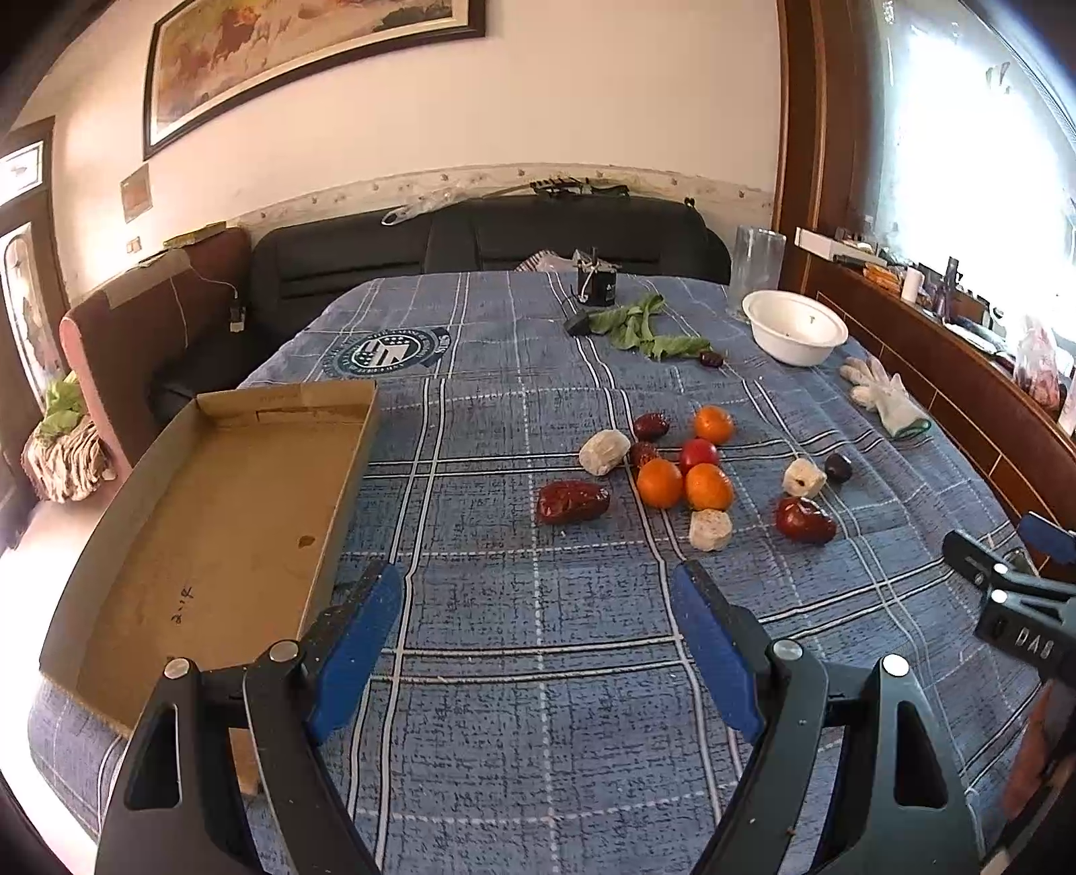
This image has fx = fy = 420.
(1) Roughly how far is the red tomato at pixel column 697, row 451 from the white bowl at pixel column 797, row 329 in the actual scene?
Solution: 0.369 metres
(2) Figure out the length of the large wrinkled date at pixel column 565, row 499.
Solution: 0.045 metres
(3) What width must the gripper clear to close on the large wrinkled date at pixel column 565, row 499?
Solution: 0.025 metres
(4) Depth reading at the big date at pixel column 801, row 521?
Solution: 0.224 metres
